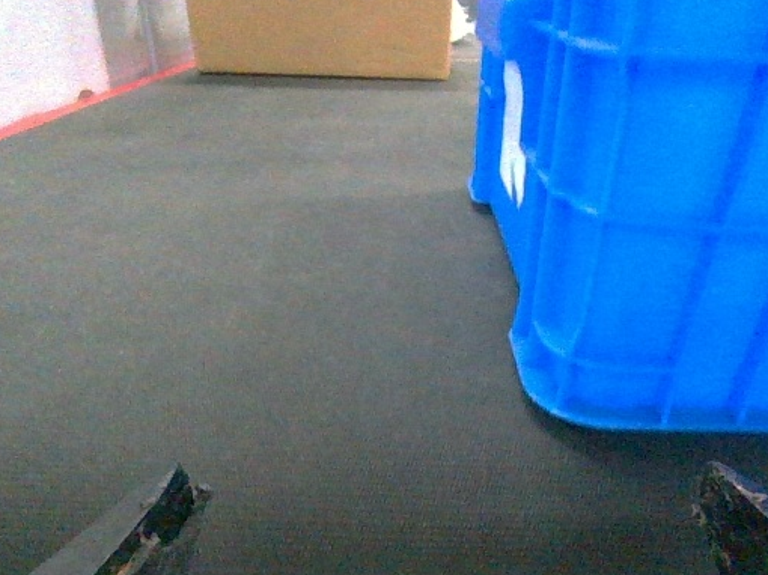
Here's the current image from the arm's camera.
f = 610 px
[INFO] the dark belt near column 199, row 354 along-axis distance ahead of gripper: 0.178m
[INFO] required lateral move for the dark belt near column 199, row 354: left
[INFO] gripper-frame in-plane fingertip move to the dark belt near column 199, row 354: 0.102m to the left / 0.080m down
